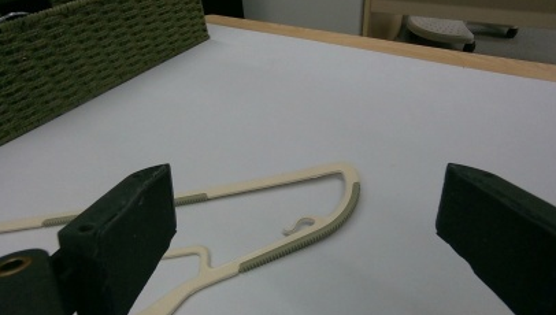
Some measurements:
| depth difference (the spot at (455, 126) farther than the spot at (286, 233)) | 0.073 meters |
| camera-nearest of the spot at (467, 280) and the spot at (137, 269) | the spot at (137, 269) |
| straight-line distance the spot at (455, 126) to the spot at (137, 269) | 0.321 meters |
| the spot at (310, 171) camera depth | 0.273 meters |
| the spot at (214, 208) z-depth | 0.259 meters |
| the spot at (260, 169) z distance from camera | 0.289 meters |
